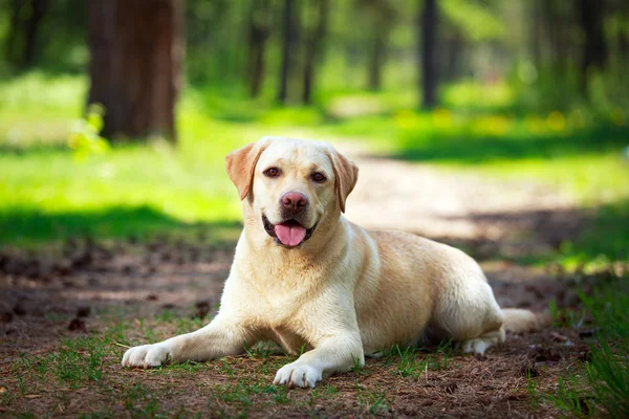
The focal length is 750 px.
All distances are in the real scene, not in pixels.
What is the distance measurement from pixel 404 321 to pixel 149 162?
356 inches

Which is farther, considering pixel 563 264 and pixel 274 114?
pixel 274 114

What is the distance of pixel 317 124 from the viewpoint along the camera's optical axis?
103 ft

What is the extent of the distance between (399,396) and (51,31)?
50.5 m

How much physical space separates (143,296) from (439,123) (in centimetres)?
2105

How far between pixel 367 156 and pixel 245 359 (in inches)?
664

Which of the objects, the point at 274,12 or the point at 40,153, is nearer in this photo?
the point at 40,153

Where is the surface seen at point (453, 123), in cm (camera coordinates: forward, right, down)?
(2683, 496, -309)

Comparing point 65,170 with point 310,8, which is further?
point 310,8

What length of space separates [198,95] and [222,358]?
113ft

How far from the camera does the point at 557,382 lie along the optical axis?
13.9 feet

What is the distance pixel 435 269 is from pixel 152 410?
2545mm

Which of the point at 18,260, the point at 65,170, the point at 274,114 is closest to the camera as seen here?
the point at 18,260

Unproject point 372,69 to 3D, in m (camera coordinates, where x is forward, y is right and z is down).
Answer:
(63.94, 4.95, -11.90)

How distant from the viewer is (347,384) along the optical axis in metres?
4.16

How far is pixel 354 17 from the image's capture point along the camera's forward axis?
4866 cm

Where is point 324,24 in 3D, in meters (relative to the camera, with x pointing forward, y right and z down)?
(45.66, 0.60, -11.24)

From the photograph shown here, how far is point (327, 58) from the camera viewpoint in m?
78.1

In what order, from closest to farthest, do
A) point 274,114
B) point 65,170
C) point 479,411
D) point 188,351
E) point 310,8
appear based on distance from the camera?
point 479,411, point 188,351, point 65,170, point 274,114, point 310,8

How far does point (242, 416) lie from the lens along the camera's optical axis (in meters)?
3.40

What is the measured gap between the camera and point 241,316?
458 centimetres

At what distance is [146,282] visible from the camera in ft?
25.0

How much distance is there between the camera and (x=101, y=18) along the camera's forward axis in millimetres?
14359
